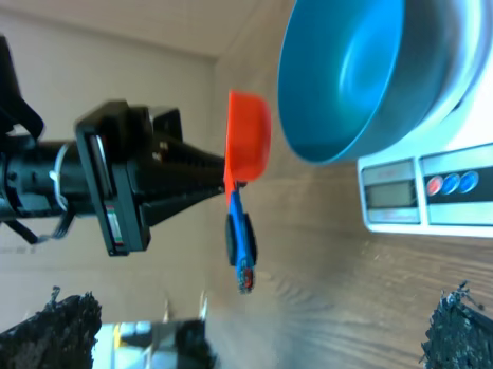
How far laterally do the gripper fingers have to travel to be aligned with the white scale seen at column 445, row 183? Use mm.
I'd say 133mm right.

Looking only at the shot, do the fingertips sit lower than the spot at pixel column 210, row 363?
No.

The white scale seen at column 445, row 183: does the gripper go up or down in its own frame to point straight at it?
You'd move down.

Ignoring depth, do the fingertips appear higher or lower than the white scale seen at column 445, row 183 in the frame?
The fingertips are lower in the frame.

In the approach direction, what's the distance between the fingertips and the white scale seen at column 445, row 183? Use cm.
Around 16.4cm to go.

